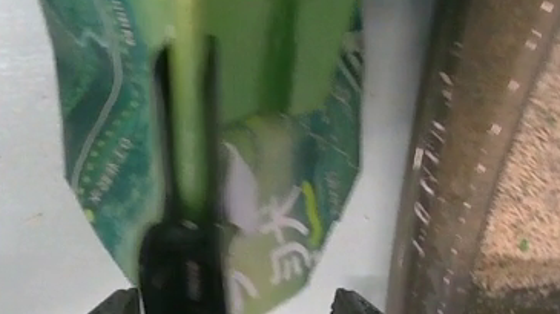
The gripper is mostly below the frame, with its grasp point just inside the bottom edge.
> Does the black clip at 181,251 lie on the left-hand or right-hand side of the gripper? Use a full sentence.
Horizontally, the black clip at 181,251 is offset from the gripper to the left.
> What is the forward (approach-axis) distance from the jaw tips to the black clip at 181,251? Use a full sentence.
Measured along the approach axis, the fingertips are short of the black clip at 181,251 by 1.6 cm.
